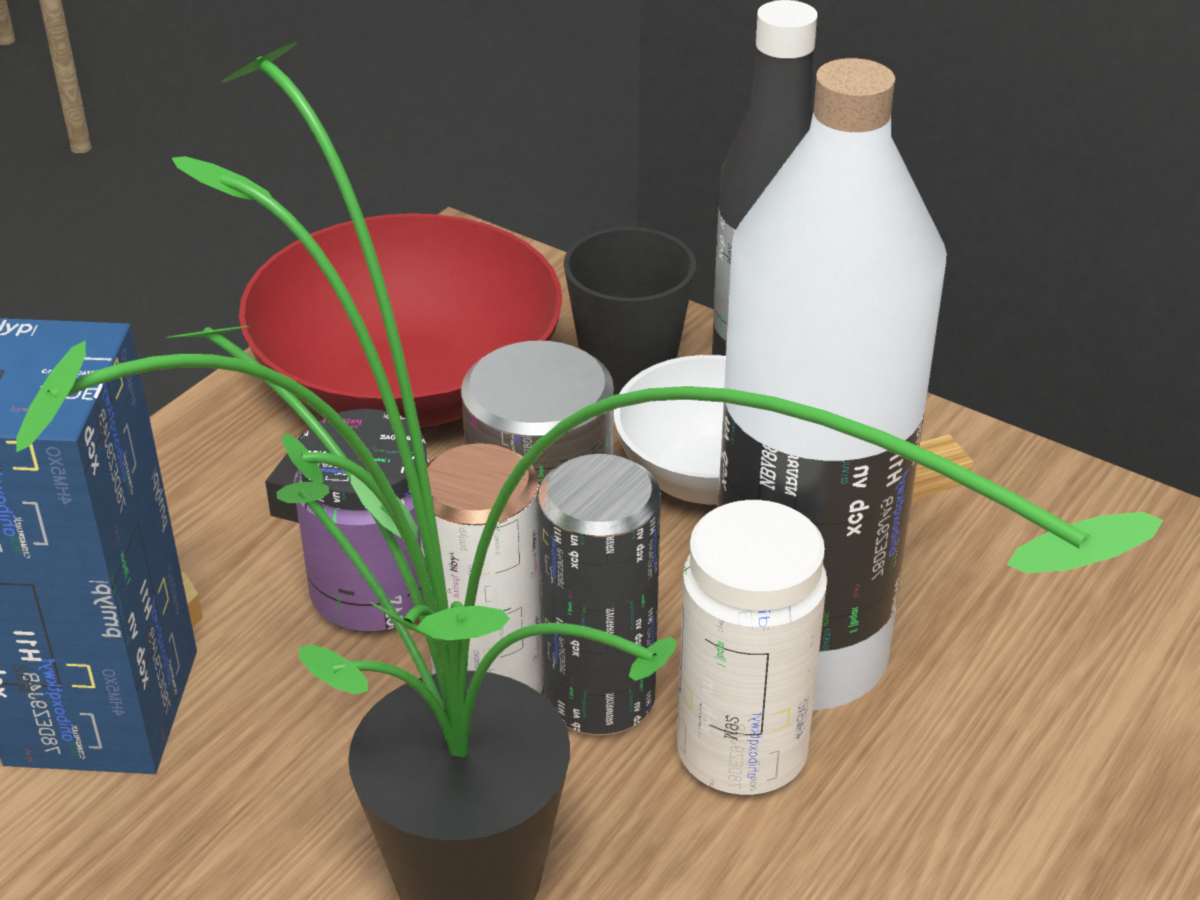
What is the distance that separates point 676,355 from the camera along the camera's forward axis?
104.2cm

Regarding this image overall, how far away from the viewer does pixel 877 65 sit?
70.5cm

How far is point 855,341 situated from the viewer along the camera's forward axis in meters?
0.72

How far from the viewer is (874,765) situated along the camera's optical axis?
0.84 m

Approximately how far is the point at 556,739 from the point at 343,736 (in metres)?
0.15

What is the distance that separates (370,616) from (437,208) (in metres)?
1.61

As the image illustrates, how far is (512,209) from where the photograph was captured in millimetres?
2441

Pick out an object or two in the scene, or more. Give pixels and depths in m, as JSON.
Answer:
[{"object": "can", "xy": [599, 588], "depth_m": 0.784}, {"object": "bowl", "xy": [433, 297], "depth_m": 1.101}]

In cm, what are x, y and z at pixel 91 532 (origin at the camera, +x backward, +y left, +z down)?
(-73.6, 20.7, 3.4)

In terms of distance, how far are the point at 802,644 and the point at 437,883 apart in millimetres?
180

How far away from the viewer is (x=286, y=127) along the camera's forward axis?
2.61 metres

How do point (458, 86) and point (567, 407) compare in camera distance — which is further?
point (458, 86)

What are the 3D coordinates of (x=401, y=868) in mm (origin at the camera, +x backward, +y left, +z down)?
(-735, 81, 170)

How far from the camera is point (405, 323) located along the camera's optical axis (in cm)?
109.6

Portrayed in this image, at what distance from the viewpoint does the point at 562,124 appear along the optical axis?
8.589 ft

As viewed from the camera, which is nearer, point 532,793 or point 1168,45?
point 532,793

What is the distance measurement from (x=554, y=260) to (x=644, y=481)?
400 mm

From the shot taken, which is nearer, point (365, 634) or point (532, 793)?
point (532, 793)
